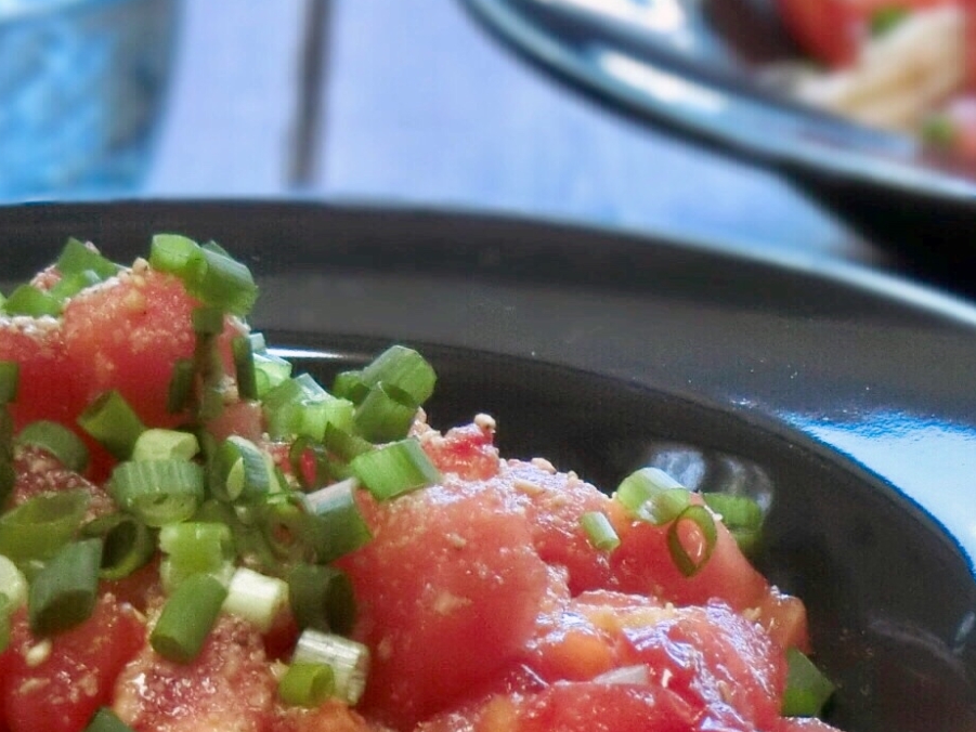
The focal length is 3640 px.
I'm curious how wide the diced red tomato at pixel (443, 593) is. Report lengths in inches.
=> about 0.9 inches
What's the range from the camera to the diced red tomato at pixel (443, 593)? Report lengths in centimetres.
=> about 40.5 centimetres
